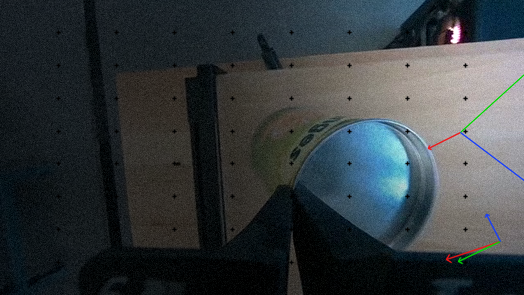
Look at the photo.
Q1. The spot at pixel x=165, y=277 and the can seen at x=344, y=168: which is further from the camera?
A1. The can seen at x=344, y=168.

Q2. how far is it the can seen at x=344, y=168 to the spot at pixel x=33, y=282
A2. About 1842 mm.

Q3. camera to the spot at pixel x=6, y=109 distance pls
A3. About 1382 mm.

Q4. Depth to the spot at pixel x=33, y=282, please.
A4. About 1341 mm.

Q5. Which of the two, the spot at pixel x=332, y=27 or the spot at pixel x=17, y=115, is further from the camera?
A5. The spot at pixel x=17, y=115.

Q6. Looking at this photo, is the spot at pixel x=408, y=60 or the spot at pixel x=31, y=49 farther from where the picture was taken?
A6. The spot at pixel x=31, y=49.

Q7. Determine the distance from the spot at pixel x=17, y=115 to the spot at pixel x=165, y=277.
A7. About 1864 mm.

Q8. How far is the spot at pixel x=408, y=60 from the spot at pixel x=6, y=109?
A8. About 1893 mm.

